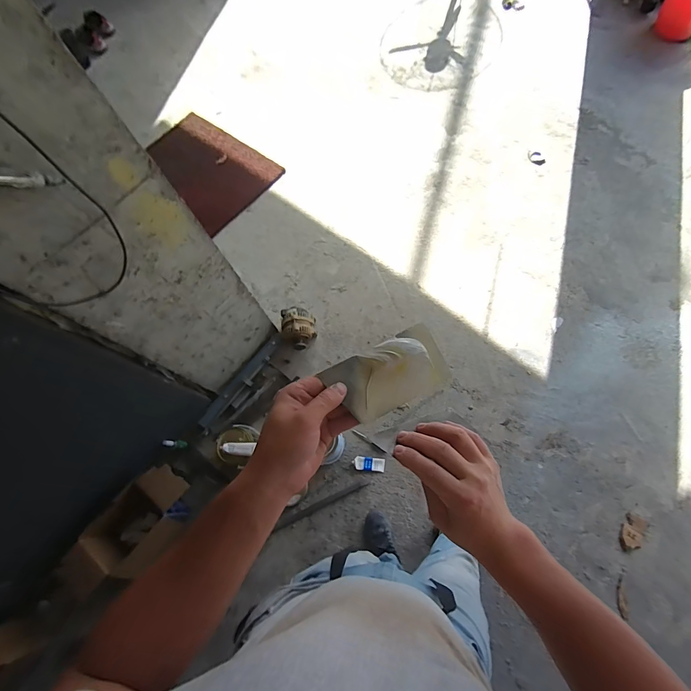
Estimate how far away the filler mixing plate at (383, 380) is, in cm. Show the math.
Edge pixels: (343, 404), (442, 355)
Physical span ≈ 12.6 cm
Span in the image = √((442 − 343)² + (404 − 355)²) = 110 px
Focal length ≈ 350 px
Distance = focal length × physical span / span in the image = 350 × 12.6 / 110 = 40.1 cm
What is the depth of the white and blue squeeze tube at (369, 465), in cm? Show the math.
Edge pixels: (352, 463), (385, 466)
Physical span ≈ 14.0 cm
Span in the image = √((385 − 352)² + (466 − 463)²) = 33 px
Distance = focal length × physical span / span in the image = 350 × 14.0 / 33 = 148.5 cm
